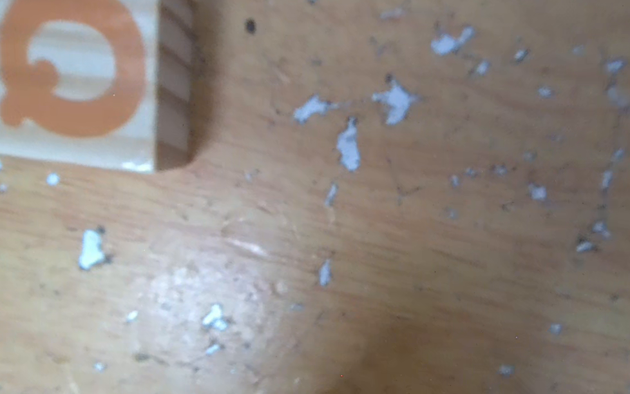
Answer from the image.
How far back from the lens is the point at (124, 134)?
Somewhere near 75 millimetres.
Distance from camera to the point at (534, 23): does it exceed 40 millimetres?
Yes
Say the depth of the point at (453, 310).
It's 87 millimetres away.
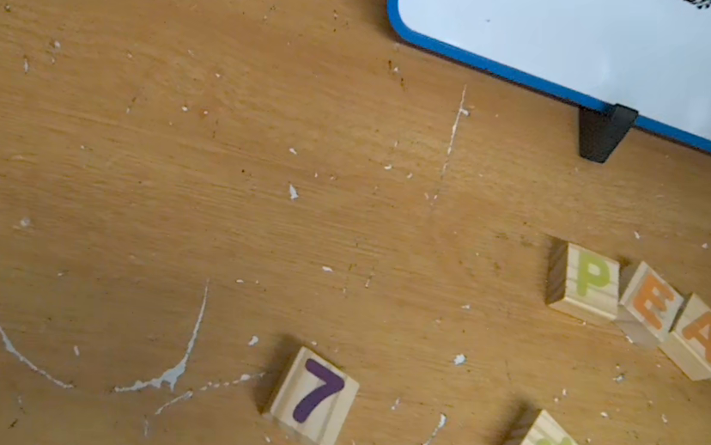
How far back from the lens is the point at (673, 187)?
Somewhere near 381 millimetres.
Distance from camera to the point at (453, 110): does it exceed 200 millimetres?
Yes
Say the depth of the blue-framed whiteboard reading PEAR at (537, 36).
It's 325 millimetres away.
